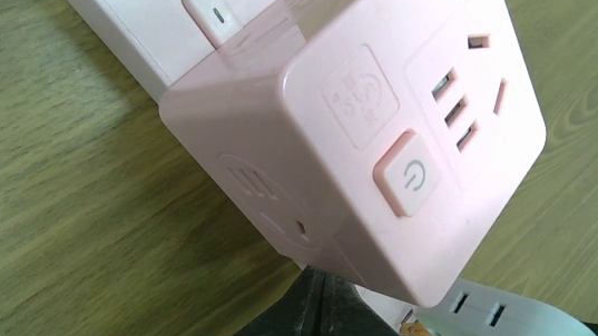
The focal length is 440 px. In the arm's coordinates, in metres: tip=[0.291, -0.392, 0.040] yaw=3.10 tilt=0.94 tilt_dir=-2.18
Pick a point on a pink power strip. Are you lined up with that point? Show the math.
Pink power strip: at (360, 109)
Going straight down, the gripper lands at: (287, 256)
Gap right in the image: about -0.032 m (as if seen from straight overhead; perspective puts the point's pixel right of the landing spot)
Gap up in the image: about 0.046 m
Image right, in the arm's axes = (cos(yaw), sin(yaw)) = (cos(3.10), sin(3.10)) = (-0.999, 0.042)
Image up, in the arm's axes = (-sin(yaw), cos(yaw)) = (-0.042, -0.999)
Move = gap right * image right + gap up * image up = -0.032 * (-0.999, 0.042) + 0.046 * (-0.042, -0.999) = (0.030, -0.047) m
Goal = tip + move = (0.291, -0.392) + (0.030, -0.047) = (0.321, -0.439) m
Distance to move = sqrt(0.030^2 + (-0.047)^2) = 0.056 m
Lined up (within 0.02 m)? 0.056 >= 0.02, so no
